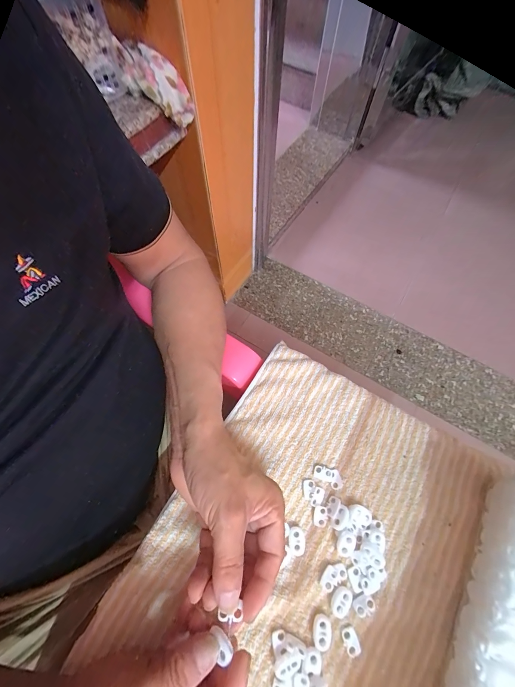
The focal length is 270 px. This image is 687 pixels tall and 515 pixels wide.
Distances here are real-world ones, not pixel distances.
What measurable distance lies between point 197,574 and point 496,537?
0.255 m

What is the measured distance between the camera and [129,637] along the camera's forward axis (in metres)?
0.228

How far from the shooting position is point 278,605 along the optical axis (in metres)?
0.237

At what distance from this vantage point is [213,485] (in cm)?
20.4

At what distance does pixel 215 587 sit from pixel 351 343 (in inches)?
31.85

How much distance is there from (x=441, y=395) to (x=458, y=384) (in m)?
0.073

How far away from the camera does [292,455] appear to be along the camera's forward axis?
0.291 metres

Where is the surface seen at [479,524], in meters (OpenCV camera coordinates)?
(0.209, 0.171, 0.255)

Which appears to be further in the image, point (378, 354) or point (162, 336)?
point (378, 354)

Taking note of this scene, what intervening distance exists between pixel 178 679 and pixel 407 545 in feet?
0.705

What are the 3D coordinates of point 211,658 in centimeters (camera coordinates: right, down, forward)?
(-3.1, 21.3, 18.4)

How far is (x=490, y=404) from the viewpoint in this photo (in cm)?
83.9

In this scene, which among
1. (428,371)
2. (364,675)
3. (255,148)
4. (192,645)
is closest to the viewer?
(192,645)

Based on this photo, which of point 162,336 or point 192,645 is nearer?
point 192,645

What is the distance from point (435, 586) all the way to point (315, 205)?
1141 mm

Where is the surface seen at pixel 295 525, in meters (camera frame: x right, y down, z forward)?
(0.037, 0.177, 0.263)

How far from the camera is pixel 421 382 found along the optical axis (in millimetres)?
862

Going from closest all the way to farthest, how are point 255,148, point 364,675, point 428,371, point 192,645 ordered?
point 192,645
point 364,675
point 255,148
point 428,371

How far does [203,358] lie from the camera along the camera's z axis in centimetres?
27.6

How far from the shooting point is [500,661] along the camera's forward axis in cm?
19.4

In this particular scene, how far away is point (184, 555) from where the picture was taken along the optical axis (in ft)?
0.825

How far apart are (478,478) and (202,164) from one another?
2.008 feet

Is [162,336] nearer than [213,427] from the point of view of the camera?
No
